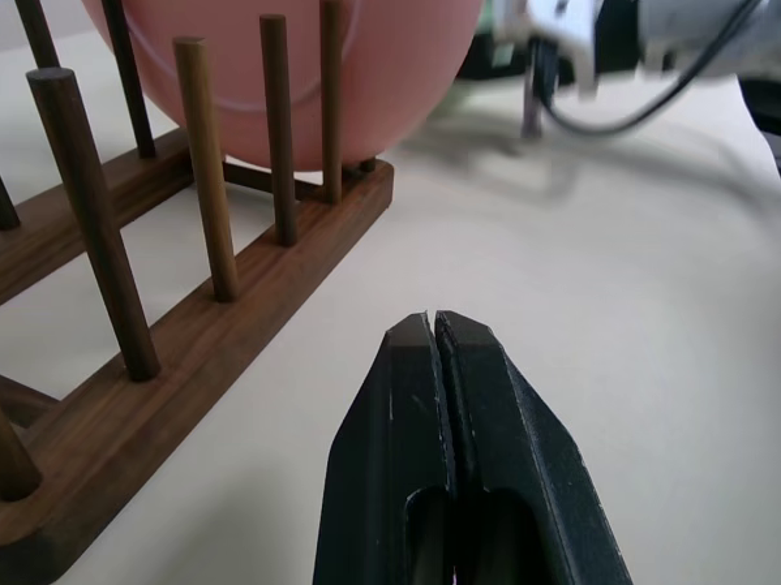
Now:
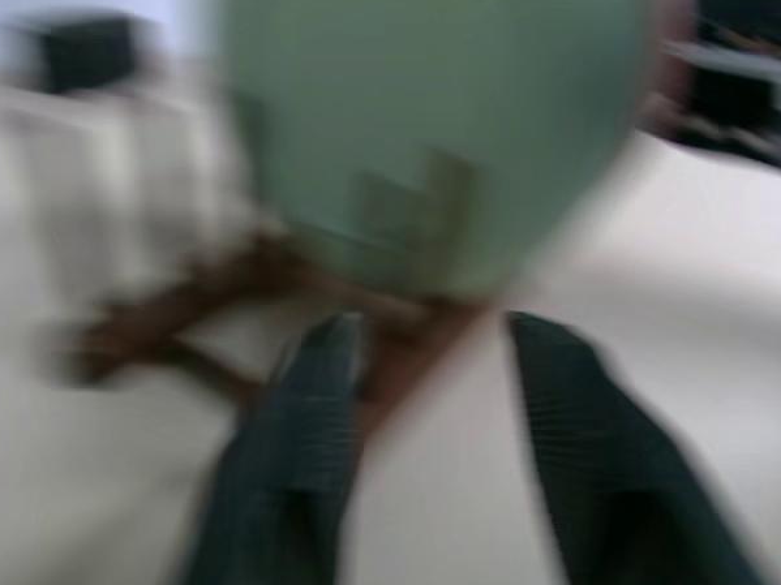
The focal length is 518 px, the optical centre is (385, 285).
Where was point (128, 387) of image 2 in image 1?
out of view
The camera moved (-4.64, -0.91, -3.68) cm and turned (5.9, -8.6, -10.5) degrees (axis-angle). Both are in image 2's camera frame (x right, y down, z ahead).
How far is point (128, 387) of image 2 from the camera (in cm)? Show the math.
Same point in image 1: out of view, so can't triangulate
Depth by eye ≈ 19.1 cm
